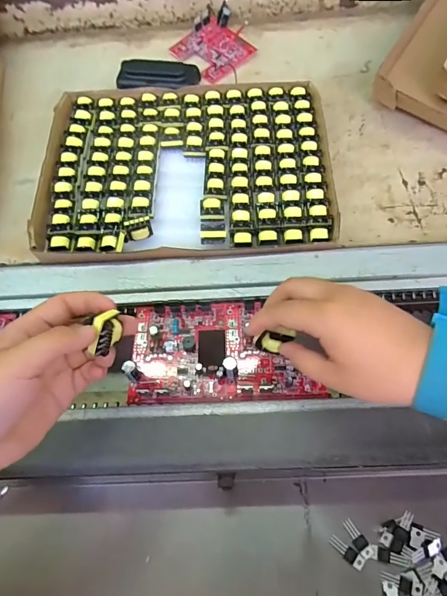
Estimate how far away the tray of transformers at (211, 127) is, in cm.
42.1
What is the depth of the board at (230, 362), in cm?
33.5
